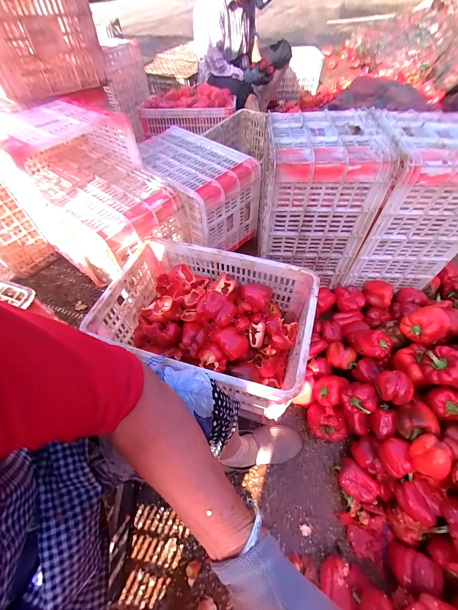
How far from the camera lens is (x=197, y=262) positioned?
0.79 meters

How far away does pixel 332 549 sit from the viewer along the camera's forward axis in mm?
590

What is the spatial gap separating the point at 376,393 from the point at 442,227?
0.49m

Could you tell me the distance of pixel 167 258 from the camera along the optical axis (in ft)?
2.73

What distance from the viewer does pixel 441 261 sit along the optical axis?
2.681ft

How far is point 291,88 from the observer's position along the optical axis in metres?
2.01

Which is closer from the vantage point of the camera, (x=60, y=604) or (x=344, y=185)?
(x=60, y=604)

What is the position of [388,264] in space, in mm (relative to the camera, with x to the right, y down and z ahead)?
(523, -133, 841)

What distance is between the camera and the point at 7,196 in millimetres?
902

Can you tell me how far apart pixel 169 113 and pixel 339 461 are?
1663 millimetres

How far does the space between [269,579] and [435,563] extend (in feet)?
1.90

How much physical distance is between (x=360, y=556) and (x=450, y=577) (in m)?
0.17

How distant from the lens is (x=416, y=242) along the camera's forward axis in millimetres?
760

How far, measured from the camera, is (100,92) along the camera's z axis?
885 mm

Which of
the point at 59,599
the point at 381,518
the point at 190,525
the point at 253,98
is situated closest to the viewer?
the point at 190,525

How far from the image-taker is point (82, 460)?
32.5cm

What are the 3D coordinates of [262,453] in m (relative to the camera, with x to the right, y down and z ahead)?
(0.083, 0.365, 0.631)

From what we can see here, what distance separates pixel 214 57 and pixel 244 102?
10.57 inches

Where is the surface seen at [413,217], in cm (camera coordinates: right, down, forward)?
(49.7, -23.7, 69.0)

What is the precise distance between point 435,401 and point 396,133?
2.177 feet

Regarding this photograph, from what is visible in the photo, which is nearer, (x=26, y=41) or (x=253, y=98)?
(x=26, y=41)

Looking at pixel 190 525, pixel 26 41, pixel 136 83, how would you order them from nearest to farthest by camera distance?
pixel 190 525, pixel 26 41, pixel 136 83

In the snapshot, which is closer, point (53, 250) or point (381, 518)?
point (381, 518)
